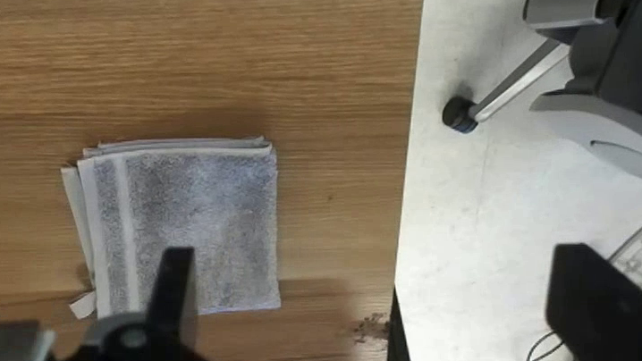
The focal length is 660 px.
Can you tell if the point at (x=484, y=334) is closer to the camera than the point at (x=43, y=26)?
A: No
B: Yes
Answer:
A: No
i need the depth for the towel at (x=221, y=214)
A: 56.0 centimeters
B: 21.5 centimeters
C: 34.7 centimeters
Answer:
A: 56.0 centimeters
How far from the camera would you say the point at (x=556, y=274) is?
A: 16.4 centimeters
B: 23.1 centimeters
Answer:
A: 16.4 centimeters
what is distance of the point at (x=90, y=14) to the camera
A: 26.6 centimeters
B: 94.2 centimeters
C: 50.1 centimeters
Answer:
C: 50.1 centimeters
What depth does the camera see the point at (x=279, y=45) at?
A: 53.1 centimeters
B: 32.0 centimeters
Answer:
A: 53.1 centimeters
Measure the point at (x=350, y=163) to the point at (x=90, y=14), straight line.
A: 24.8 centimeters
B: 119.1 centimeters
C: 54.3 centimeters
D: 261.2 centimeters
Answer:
A: 24.8 centimeters
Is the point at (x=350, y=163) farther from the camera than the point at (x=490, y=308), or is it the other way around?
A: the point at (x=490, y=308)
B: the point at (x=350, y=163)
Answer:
A: the point at (x=490, y=308)
